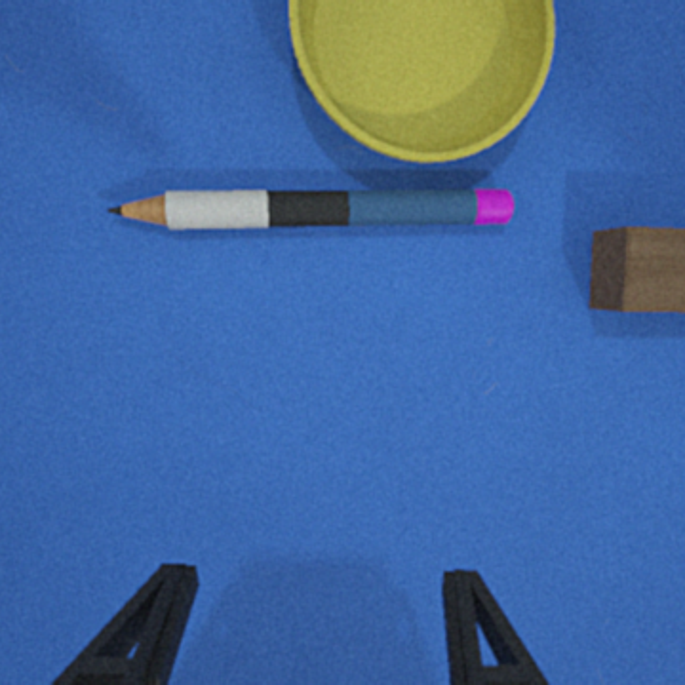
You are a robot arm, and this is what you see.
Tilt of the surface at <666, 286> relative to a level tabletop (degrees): 0°
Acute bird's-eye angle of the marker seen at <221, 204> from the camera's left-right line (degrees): 2°
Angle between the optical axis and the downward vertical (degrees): 9°
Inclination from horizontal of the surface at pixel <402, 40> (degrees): 0°
